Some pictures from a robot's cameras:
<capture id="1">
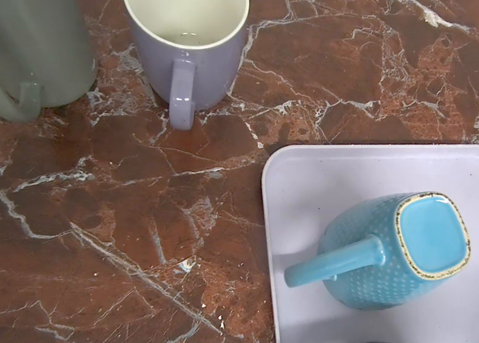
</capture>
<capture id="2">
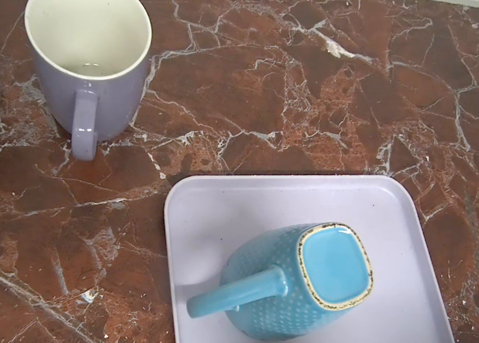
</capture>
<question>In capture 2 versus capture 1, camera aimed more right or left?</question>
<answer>right</answer>
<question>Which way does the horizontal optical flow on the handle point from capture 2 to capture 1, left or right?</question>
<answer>right</answer>
